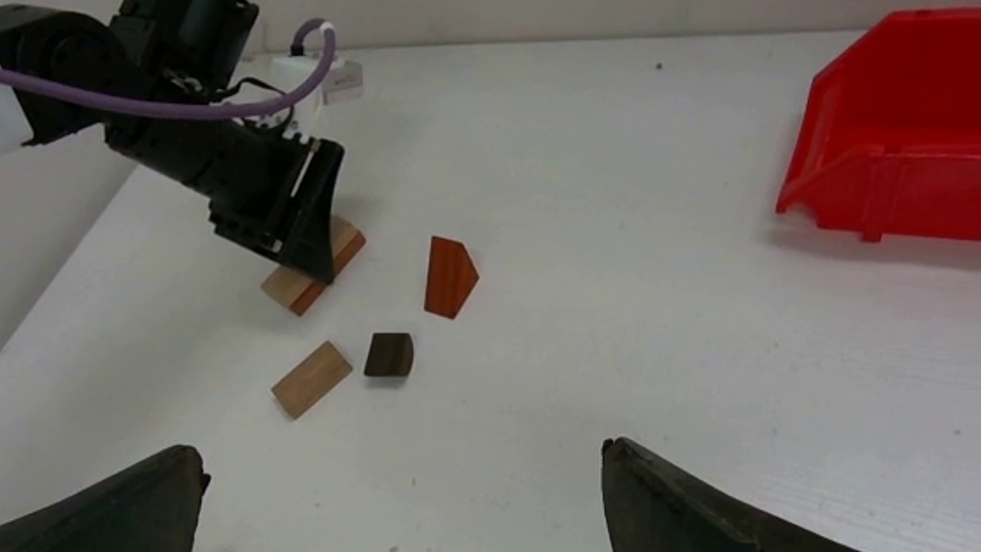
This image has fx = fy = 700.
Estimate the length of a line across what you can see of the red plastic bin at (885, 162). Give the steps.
True span ≈ 13.5 cm
Edges: (878, 25), (878, 239)
Apparent span = 239 - 25 = 214 px
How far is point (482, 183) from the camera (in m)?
0.588
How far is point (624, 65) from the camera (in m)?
0.597
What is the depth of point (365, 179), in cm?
64.8
